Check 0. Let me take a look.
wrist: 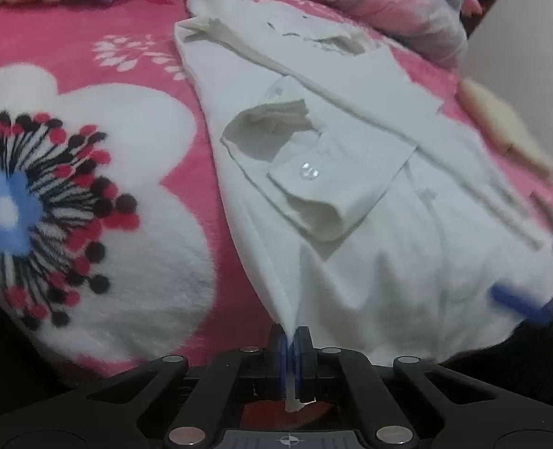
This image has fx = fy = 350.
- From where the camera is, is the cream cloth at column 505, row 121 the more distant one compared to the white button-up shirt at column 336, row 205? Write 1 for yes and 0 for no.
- 1
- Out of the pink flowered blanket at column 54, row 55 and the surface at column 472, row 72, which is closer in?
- The pink flowered blanket at column 54, row 55.
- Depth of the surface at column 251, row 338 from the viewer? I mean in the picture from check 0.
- About 19.2 cm.
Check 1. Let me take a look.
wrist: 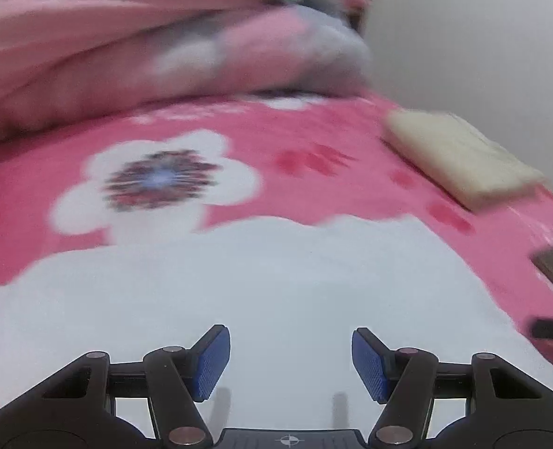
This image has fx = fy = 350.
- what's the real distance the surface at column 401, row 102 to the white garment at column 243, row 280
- About 174.0 cm.
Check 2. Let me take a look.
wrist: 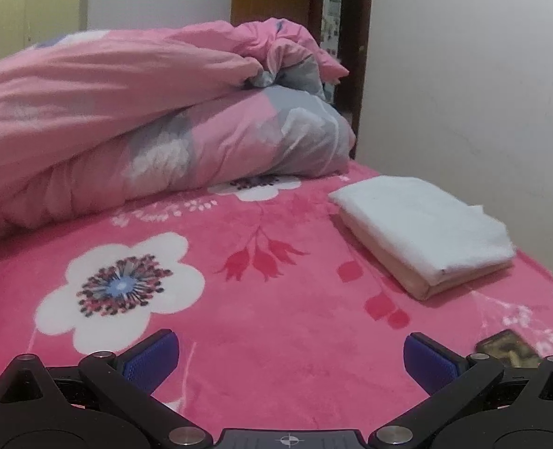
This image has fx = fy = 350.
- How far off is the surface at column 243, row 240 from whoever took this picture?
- About 56.7 cm.
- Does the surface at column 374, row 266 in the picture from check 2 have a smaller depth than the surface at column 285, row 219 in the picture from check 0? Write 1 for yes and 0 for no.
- 0
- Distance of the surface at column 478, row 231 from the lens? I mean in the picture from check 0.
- About 27.8 cm.
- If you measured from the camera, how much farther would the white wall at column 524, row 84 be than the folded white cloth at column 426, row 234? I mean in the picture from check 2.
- About 54.1 cm.
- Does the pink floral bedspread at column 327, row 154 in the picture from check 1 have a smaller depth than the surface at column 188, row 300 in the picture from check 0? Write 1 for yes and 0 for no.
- 0
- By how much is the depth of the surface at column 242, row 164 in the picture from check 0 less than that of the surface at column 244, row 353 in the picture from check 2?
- 15.7 cm.
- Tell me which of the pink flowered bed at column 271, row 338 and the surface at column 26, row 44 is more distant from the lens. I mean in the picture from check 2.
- The surface at column 26, row 44.
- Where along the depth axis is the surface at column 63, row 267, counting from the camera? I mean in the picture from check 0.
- About 14.8 cm.
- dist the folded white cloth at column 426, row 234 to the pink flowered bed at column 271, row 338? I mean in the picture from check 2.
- About 28.7 cm.
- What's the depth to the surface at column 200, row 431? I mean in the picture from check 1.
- About 6.2 cm.
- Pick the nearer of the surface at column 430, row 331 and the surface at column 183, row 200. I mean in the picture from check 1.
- The surface at column 430, row 331.
